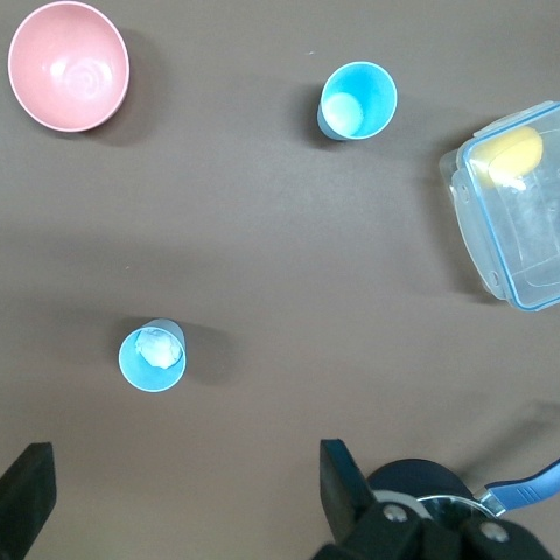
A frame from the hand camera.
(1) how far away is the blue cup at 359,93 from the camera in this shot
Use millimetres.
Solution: Looks like 513 millimetres.
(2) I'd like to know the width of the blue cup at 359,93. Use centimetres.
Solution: Approximately 8.3 centimetres.
